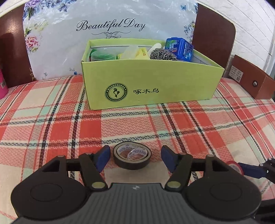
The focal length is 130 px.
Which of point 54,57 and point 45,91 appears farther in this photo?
point 54,57

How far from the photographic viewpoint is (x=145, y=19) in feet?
0.835

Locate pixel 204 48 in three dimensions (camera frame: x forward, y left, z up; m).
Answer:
(0.337, -0.227, 0.226)

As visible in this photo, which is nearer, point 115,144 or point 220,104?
point 115,144

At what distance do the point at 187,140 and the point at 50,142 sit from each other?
0.684 ft

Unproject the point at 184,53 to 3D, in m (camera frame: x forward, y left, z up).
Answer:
(0.262, -0.116, 0.150)

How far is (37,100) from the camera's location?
0.710ft

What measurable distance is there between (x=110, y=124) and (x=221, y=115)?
0.239 meters

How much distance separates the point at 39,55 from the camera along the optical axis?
0.245 metres

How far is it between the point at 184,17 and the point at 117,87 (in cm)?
29.3

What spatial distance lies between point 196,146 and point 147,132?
0.080 meters

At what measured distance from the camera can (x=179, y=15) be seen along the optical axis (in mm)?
254

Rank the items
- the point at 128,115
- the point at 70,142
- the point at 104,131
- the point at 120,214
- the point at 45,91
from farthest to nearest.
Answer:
the point at 45,91 > the point at 128,115 > the point at 104,131 > the point at 70,142 > the point at 120,214

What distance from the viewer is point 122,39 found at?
269 millimetres

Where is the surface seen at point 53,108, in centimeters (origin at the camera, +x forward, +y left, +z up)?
(20.4, 15.6, 1.5)

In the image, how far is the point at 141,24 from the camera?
10.37 inches

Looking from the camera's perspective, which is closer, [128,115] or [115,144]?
[115,144]

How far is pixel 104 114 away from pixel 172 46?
226mm

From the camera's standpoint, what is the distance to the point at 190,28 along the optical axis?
285 mm

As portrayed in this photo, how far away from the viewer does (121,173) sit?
5.57 inches

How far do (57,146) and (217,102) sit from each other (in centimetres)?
34.6

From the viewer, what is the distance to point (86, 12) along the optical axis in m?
0.211

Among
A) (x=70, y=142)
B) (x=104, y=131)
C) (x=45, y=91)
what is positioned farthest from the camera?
(x=45, y=91)
